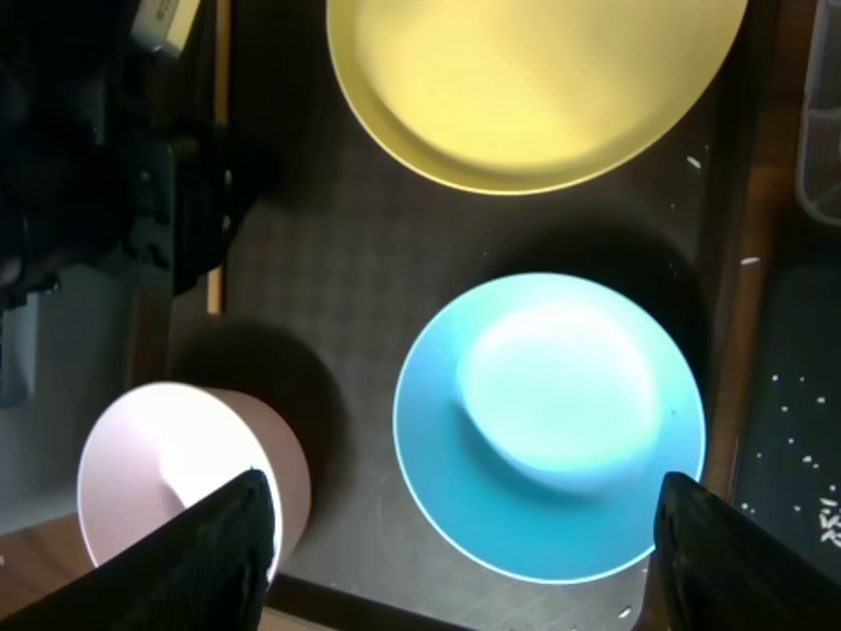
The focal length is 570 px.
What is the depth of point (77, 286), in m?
0.298
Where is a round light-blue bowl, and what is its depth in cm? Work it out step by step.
Position in the image: (551, 535)
Edges: (466, 555), (625, 299)
Size in the image = sqrt((625 - 466)^2 + (555 - 299)^2) = 301 px
Actual size ≈ 12.3 cm
Distance = focal length * actual size / size in the image = 570 * 12.3 / 301 = 23.3 cm
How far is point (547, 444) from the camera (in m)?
0.263
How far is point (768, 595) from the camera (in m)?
0.063
